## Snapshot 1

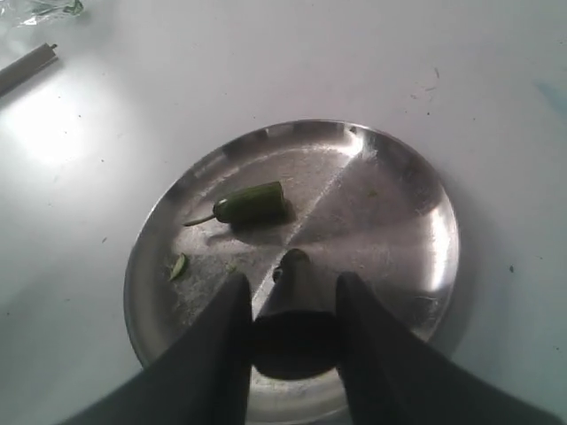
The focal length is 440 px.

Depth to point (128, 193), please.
0.429 m

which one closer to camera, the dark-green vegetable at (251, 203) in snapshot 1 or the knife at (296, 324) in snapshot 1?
The knife

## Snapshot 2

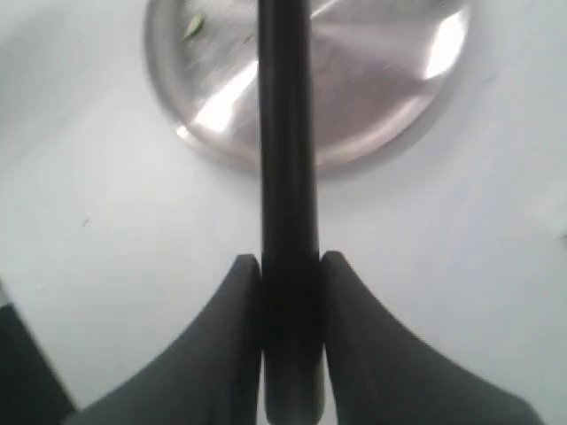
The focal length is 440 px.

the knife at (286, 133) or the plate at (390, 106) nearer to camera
The knife

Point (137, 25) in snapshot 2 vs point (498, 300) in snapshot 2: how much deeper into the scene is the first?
0.082 m

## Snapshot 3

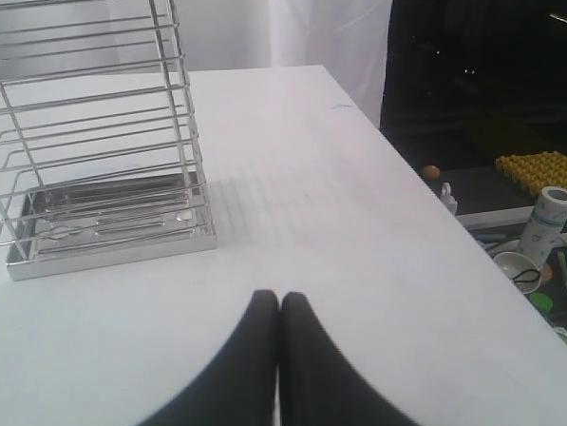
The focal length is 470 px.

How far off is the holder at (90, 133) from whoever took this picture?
0.569 m

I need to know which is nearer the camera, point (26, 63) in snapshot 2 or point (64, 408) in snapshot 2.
Point (64, 408) in snapshot 2

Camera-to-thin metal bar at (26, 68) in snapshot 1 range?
0.636 m

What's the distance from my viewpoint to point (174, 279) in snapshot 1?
0.338 m

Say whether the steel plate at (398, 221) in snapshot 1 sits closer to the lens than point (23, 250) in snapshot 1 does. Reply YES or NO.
YES

